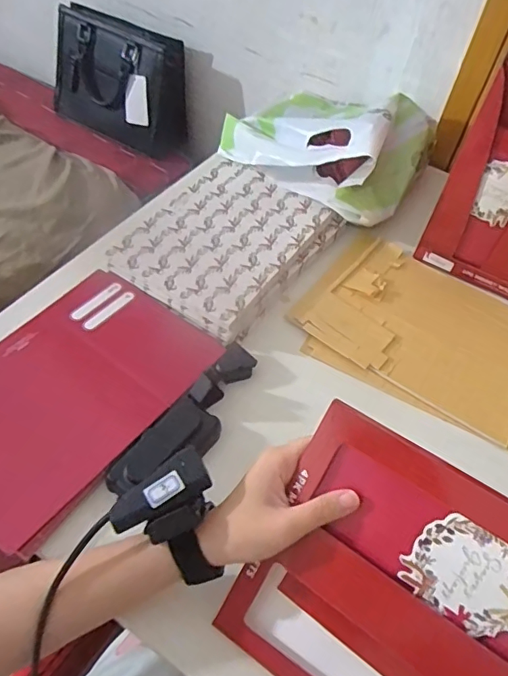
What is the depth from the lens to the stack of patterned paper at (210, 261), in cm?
62.6
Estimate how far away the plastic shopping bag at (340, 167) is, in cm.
68.5
